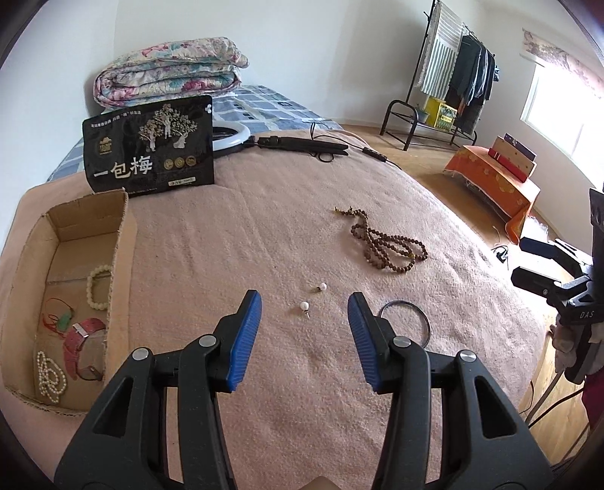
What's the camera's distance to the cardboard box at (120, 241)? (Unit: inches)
Approx. 7.1 in.
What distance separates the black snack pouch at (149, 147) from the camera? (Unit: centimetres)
Approx. 29.0 cm.
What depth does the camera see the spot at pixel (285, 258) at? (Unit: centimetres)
Approx. 27.7 cm.
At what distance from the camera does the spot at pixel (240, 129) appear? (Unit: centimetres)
Approx. 52.5 cm.
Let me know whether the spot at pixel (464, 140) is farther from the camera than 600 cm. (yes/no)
No.
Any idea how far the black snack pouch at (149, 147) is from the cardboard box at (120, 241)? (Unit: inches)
Approx. 7.6 in.
